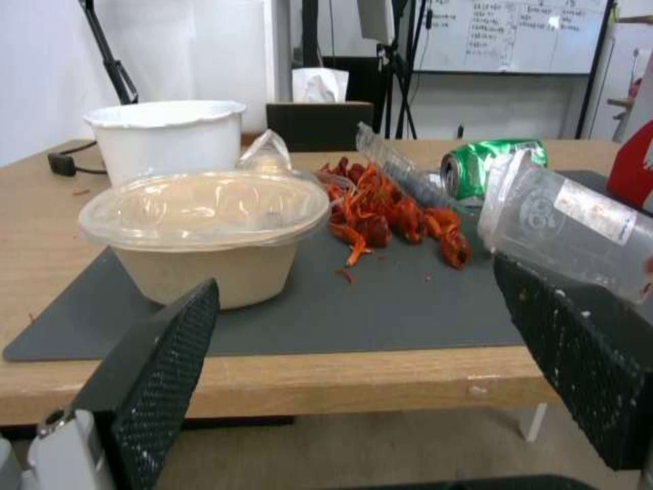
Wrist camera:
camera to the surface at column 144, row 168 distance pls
The depth is 44 cm.
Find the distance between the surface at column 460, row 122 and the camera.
Estimated at 280 cm.
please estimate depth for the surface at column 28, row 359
Depth: 25 cm.
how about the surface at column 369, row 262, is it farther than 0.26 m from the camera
Yes
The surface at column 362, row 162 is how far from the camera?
Depth: 67 cm.
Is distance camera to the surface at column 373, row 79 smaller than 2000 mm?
No
